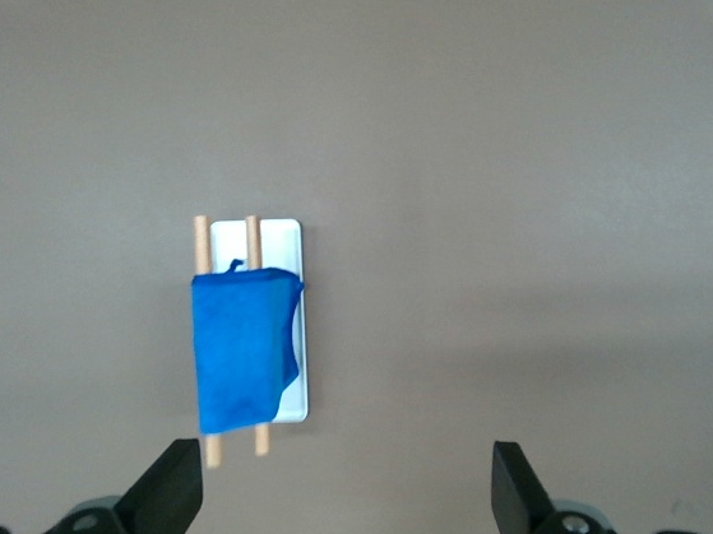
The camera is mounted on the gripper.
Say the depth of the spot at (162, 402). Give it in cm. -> 61 cm
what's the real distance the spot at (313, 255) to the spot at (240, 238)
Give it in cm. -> 9 cm
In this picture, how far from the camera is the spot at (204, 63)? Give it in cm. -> 60 cm
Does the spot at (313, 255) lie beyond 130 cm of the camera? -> no
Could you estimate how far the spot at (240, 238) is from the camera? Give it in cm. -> 59 cm
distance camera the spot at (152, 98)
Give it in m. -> 0.60 m
